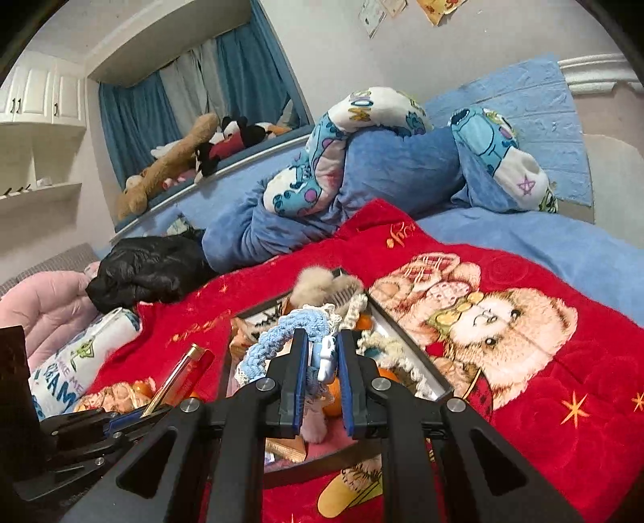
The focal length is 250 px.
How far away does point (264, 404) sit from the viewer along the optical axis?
0.234 ft

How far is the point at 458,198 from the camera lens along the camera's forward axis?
58.0 cm

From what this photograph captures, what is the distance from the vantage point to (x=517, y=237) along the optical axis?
33.3 centimetres

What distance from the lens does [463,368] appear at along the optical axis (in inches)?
7.35

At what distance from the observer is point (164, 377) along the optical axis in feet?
1.24

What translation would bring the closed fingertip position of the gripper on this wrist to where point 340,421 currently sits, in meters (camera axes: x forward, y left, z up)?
(0.062, -0.016, -0.095)

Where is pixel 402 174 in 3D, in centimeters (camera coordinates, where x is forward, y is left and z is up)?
(55.9, -20.3, 24.4)

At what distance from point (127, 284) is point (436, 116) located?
1423 mm

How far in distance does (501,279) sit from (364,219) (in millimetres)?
414

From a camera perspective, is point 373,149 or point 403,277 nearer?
point 403,277

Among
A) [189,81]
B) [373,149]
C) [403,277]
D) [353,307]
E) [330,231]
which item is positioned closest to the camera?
[353,307]

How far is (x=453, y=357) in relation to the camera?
204mm

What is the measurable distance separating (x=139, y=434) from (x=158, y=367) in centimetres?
41.1

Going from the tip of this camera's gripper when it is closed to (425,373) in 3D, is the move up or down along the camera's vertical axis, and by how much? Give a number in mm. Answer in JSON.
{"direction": "down", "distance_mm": 50}

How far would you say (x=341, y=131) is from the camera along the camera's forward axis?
2.009 ft

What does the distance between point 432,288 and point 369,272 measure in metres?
0.13

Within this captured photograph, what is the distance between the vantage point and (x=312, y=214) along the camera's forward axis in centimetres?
77.5

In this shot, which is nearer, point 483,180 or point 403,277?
point 403,277

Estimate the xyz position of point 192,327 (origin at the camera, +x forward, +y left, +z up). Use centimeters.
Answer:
(54.8, 31.8, -13.6)

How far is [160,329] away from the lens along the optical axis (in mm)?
613

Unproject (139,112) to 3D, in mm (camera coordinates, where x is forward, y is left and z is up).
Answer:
(1444, 1668, 1477)

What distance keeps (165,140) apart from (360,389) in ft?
7.78

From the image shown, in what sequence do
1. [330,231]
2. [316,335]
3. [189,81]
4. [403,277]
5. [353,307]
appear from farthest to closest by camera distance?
[189,81] > [330,231] > [403,277] > [353,307] > [316,335]

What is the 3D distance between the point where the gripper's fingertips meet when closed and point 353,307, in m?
0.14

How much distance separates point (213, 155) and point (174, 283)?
82.6cm

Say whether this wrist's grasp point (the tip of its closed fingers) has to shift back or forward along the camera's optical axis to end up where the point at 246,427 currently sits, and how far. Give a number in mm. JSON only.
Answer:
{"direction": "back", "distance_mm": 71}
